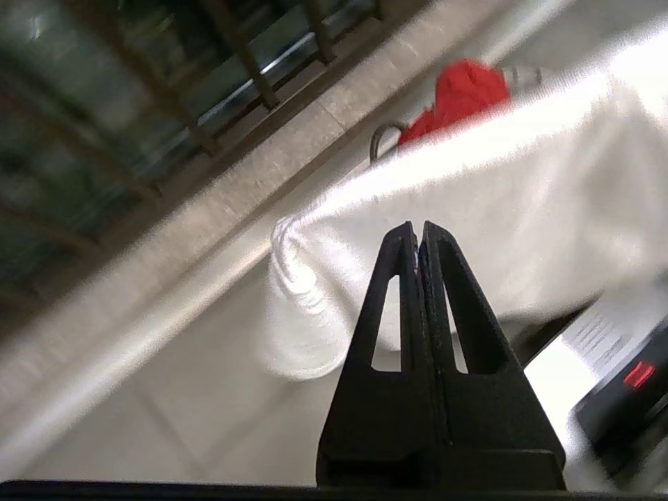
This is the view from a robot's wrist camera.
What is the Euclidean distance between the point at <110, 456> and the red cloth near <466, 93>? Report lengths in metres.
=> 1.023 m
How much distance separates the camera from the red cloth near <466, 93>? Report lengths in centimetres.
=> 68.9 cm
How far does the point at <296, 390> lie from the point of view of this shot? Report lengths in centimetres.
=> 97.6 cm
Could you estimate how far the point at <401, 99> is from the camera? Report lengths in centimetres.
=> 85.4 cm
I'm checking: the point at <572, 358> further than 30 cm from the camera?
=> yes
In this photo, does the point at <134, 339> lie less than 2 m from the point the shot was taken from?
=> yes
